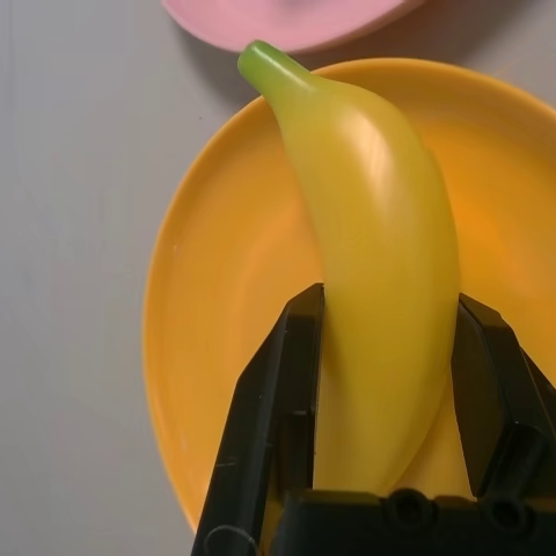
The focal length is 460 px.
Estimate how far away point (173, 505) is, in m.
0.22
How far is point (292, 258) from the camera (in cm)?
16.0
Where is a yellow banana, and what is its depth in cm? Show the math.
Position in the image: (372, 184)
Endpoints: (334, 81), (405, 468)
Span in the image = √((405 − 334)² + (468 − 81)²) = 393 px
Actual span ≈ 9.4 cm
Depth = focal length × actual span / span in the image = 460 × 9.4 / 393 = 11.0 cm
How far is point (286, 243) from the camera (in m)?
0.16
